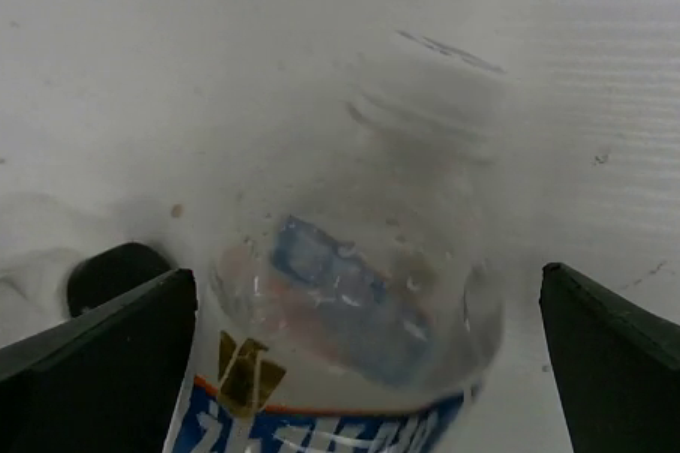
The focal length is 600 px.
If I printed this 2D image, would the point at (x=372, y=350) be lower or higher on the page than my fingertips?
lower
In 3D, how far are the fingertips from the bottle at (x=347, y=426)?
3.7 centimetres
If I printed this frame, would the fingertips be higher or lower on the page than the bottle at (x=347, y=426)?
higher
